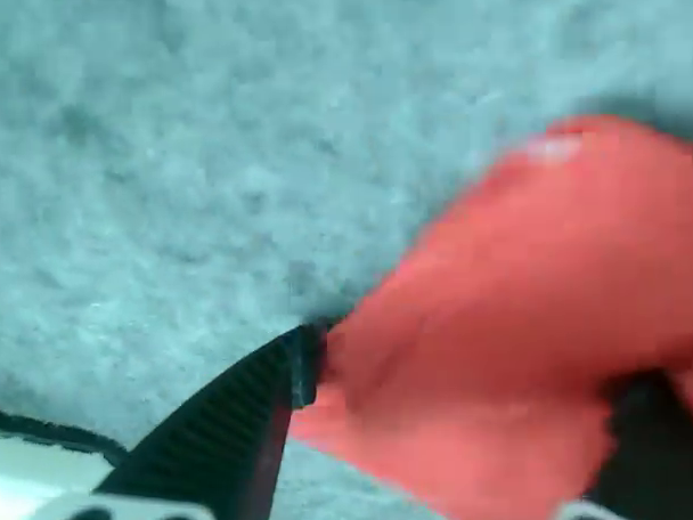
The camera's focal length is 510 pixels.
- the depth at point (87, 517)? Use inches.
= 2.9
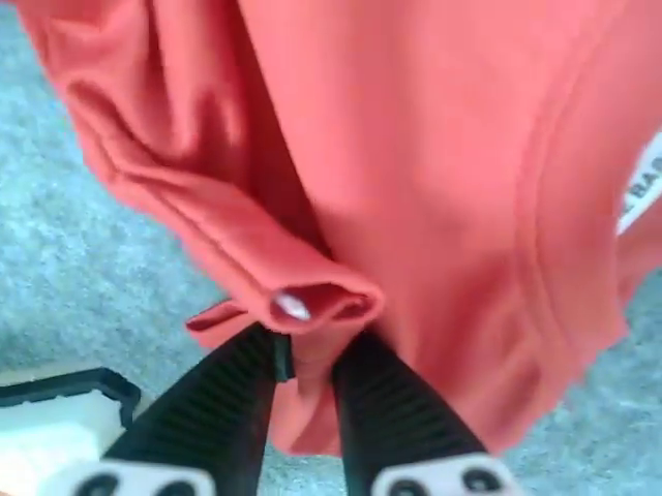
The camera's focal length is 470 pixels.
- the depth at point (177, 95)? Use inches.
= 3.7
